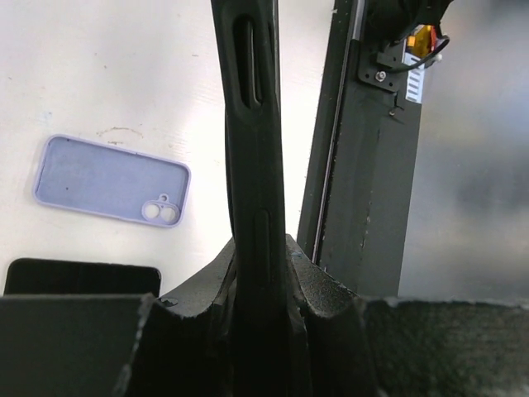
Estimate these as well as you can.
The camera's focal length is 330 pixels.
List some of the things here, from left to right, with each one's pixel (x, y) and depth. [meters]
- black smartphone: [25, 275], 0.316 m
- lavender phone case: [73, 174], 0.340 m

